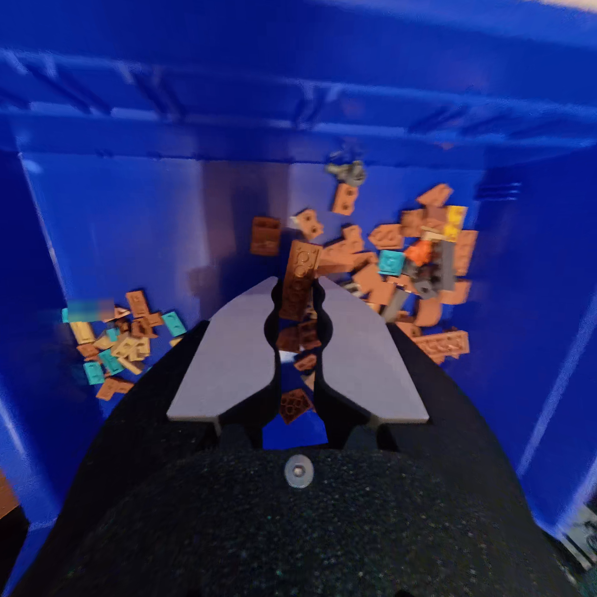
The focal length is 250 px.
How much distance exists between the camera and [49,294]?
0.449ft

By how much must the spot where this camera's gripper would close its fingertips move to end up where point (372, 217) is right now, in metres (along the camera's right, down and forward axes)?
(0.047, -0.042, 0.016)

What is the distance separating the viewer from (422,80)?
67 mm

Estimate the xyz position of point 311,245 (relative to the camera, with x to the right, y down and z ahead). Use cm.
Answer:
(0.7, -2.8, 13.2)

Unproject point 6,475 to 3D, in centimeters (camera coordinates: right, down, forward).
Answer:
(-14.5, 8.8, 12.4)

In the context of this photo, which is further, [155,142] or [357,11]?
[155,142]

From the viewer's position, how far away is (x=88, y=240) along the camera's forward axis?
0.455ft

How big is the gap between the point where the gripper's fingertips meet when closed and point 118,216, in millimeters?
105

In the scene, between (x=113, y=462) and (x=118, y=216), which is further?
(x=118, y=216)

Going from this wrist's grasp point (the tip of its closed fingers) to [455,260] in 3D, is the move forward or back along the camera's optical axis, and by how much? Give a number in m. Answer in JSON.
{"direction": "forward", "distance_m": 0.033}

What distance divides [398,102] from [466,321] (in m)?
0.161

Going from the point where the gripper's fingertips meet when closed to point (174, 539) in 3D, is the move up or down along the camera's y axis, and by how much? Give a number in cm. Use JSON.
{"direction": "down", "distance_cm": 4.9}

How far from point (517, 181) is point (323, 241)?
0.114 m

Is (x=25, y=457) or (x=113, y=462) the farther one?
(x=25, y=457)

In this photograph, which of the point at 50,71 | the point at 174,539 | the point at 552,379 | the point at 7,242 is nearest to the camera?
the point at 174,539

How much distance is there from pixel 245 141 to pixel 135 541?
12.8cm

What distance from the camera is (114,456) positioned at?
5.5cm

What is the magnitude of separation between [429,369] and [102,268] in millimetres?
172

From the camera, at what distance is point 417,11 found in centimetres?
4.7

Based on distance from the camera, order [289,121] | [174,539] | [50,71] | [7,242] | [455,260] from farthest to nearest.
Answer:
[455,260], [7,242], [289,121], [50,71], [174,539]

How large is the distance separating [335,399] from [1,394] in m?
0.151

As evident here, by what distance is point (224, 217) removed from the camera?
0.146 meters

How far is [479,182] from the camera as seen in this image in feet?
0.532

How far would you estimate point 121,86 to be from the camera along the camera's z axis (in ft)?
0.226

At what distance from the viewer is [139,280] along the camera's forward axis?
0.493 ft

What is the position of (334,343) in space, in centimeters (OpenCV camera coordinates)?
(1.2, 1.5, 8.6)

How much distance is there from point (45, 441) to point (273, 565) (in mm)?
164
